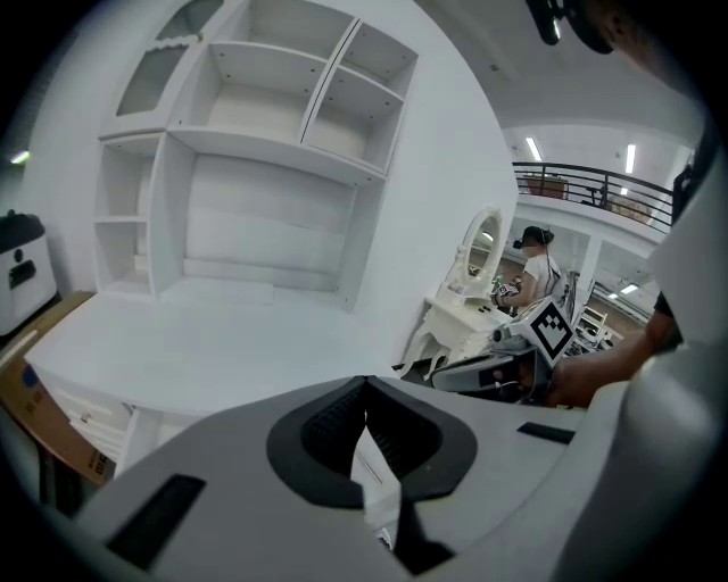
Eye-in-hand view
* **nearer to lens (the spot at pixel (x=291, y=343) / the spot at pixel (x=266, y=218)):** the spot at pixel (x=291, y=343)
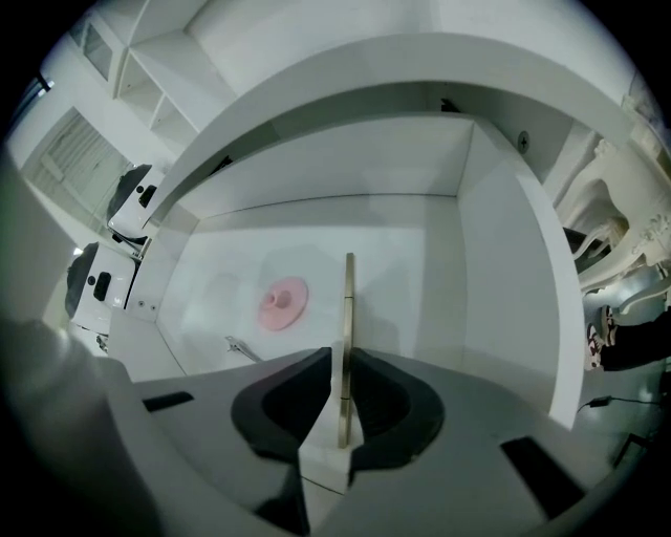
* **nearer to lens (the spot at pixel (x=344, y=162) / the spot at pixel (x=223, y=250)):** the spot at pixel (x=344, y=162)
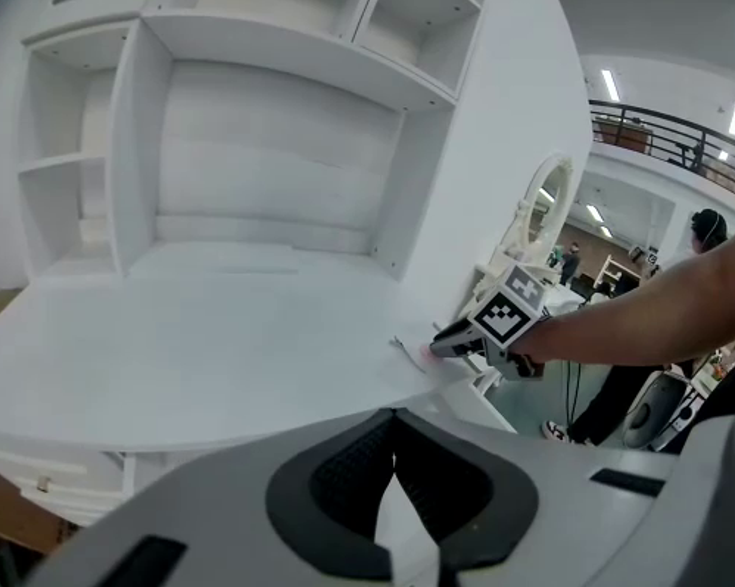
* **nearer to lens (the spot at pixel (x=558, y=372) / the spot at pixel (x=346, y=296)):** the spot at pixel (x=346, y=296)
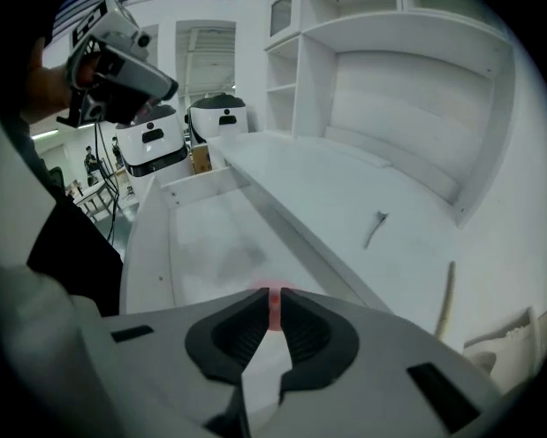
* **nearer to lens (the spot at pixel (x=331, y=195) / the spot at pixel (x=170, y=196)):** the spot at pixel (x=331, y=195)
